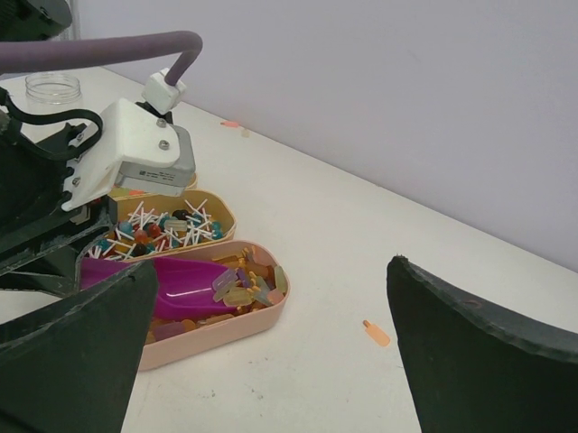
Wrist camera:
how far is it the surface at [28, 39] to the surface at [151, 344]
A rough figure will do. -> 24 cm
How much farther off is the surface at [345, 215] than the surface at [526, 319]? A rough figure will do. -> 52 cm
Any idea how far the surface at [172, 259] is from the surface at [526, 319]? A rough figure will do. -> 35 cm
I want to know how far the surface at [28, 39] is from the camera. A rough figure will do. -> 16 cm
